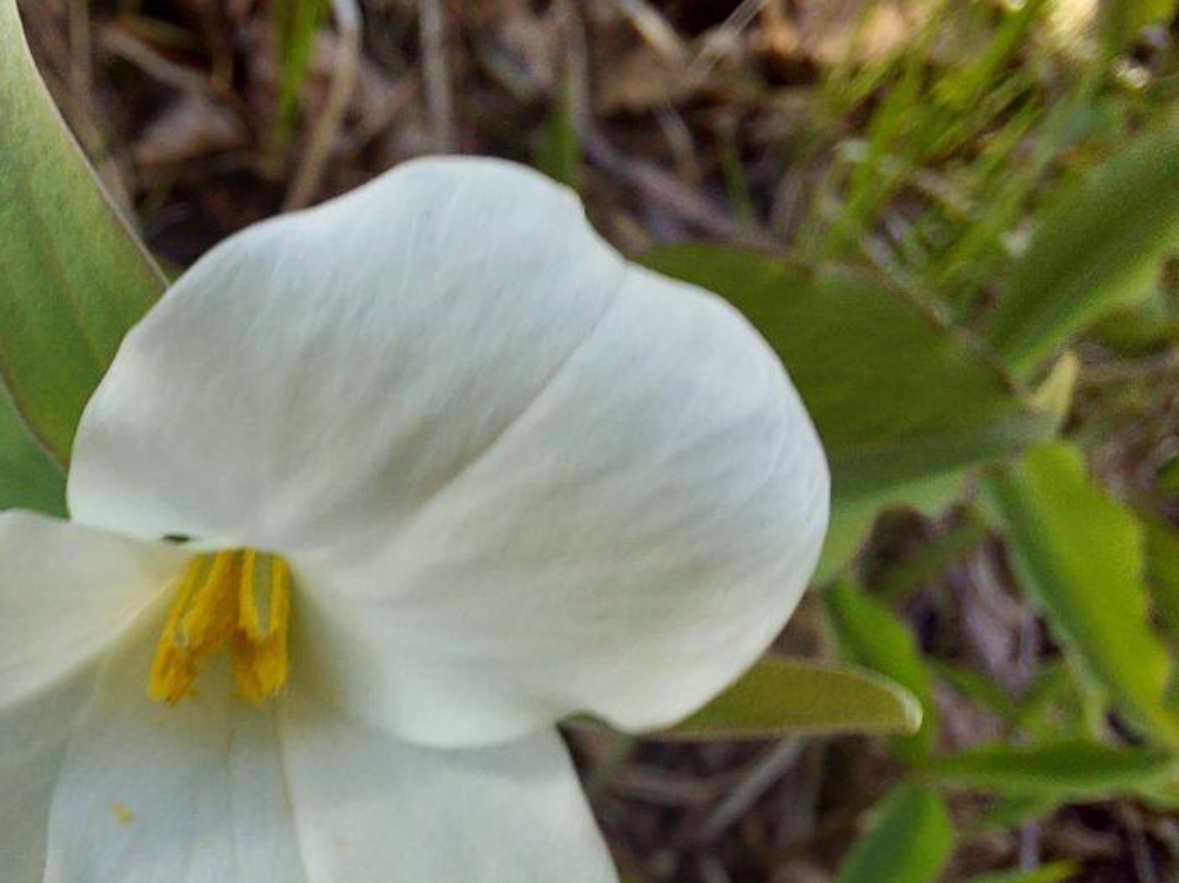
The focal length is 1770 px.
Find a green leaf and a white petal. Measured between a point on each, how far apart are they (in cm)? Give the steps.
Green leaf: pixel (870, 374), depth ≈ 15.4 cm
White petal: pixel (473, 452), depth ≈ 11.2 cm
Offset in the image plane ≈ 3.9 cm
Depth offset = 15.4 − 11.2 = 4.2 cm
Total distance = √(offset in the image plane² + depth offset²) = √(3.9² + 4.2²) = 5.7 cm
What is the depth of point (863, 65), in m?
0.239
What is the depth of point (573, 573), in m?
0.114
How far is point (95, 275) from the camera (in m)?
0.126
